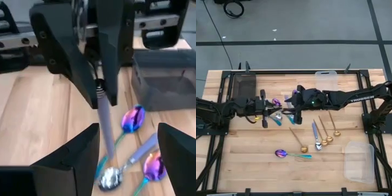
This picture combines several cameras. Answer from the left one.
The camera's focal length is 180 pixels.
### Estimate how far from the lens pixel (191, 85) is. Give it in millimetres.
479 millimetres

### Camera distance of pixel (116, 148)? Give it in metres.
0.341 metres

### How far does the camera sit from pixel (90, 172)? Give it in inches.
3.1 inches

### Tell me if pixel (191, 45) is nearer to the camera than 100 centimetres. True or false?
false

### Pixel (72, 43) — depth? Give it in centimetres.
12.2 centimetres

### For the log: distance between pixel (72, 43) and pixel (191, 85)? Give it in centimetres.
45.7 centimetres

